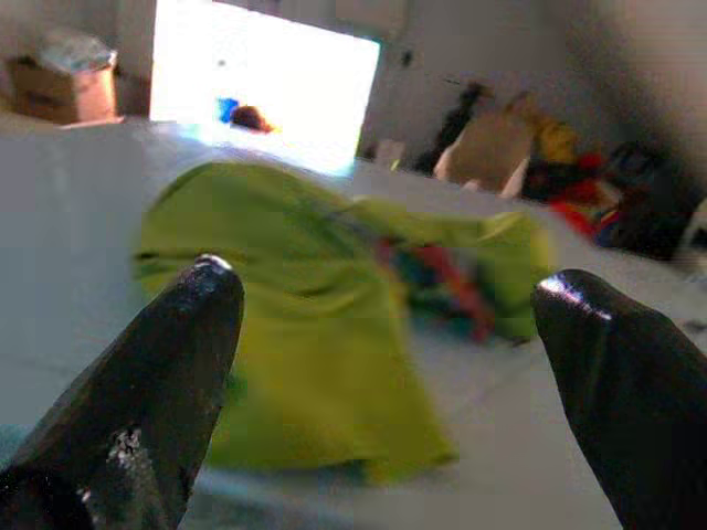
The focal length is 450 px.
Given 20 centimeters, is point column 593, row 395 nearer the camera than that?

yes

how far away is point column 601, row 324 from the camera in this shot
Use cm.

7.7 centimeters

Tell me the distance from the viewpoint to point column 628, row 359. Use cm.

7.0 centimeters

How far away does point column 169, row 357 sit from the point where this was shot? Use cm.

6.6 centimeters

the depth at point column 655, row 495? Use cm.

6.7 centimeters

